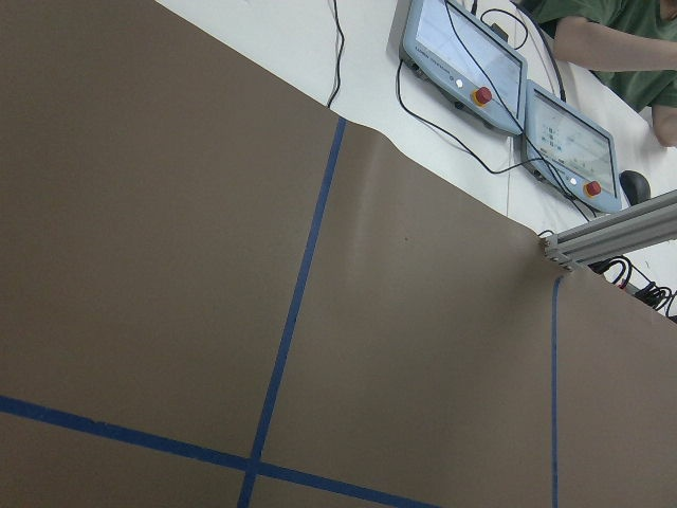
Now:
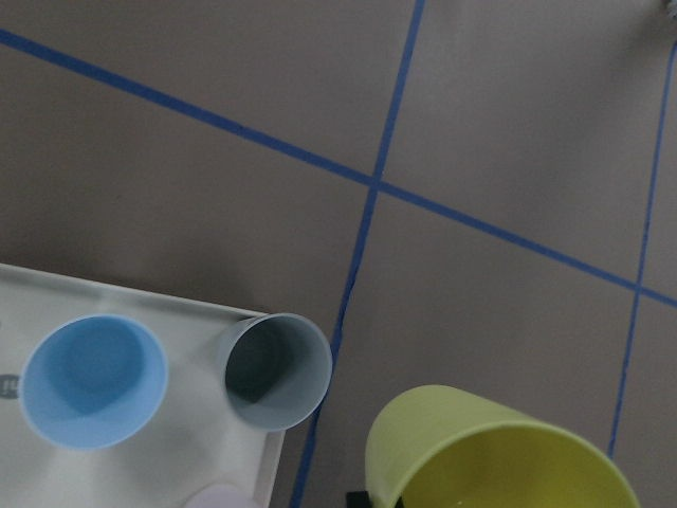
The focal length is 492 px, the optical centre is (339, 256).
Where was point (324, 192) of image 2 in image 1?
[188, 487]
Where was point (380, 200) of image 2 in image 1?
[258, 485]
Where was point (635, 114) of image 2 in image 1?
[527, 353]
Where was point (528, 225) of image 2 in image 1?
[428, 490]
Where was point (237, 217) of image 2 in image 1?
out of view
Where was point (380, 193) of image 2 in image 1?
[259, 476]
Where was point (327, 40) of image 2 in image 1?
[204, 316]
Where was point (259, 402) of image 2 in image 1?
out of view
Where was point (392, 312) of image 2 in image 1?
out of view
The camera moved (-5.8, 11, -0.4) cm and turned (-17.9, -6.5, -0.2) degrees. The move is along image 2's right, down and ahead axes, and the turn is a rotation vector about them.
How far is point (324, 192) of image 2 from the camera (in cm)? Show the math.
In image 1: (188, 487)
Lens distortion: small
Corrected for the turn = (188, 487) rotated by (17.9, 6.5, 0.2) degrees = (257, 315)
Shift in y = 315 - 192 = 123 px
Pixels from centre = 315 - 256 = 59 px
Depth = (focal length · move down - pixels from centre · move ahead) / shift = (492 · 11 - 59 · (-0.4)) / 123 = (5412 - (-23.6)) / 123 = 5435.6 / 123 = 44.2 cm
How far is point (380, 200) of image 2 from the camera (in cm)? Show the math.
In image 1: (258, 485)
Lens distortion: small
Corrected for the turn = (258, 485) rotated by (17.9, 6.5, 0.2) degrees = (319, 315)
Shift in y = 315 - 200 = 115 px
Pixels from centre = 315 - 256 = 59 px
Depth = (focal length · move down - pixels from centre · move ahead) / shift = (492 · 11 - 59 · (-0.4)) / 115 = (5412 - (-23.6)) / 115 = 5435.6 / 115 = 47.3 cm
